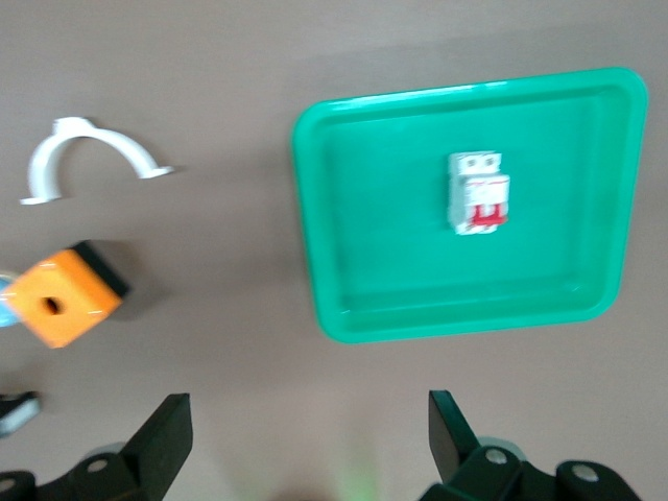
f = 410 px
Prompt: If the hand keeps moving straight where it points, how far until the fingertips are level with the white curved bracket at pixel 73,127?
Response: 25 centimeters.

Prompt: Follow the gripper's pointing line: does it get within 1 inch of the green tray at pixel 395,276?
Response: No.

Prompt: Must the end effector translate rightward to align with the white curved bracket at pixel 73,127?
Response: No.

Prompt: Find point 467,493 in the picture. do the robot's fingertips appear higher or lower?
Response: Higher.

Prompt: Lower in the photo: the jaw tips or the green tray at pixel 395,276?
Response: The jaw tips.

